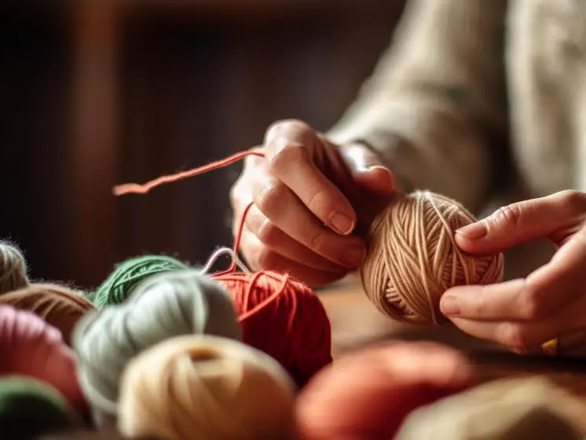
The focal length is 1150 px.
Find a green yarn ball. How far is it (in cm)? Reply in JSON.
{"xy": [133, 277], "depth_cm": 62.2}
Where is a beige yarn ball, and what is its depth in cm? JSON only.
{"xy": [420, 257], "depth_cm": 62.6}
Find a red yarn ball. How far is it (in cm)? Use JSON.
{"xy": [282, 320], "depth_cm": 57.8}
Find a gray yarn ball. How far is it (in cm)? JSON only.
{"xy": [147, 328], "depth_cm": 51.1}
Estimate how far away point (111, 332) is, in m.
0.508
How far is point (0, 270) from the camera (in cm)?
58.3
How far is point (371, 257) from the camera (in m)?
0.657
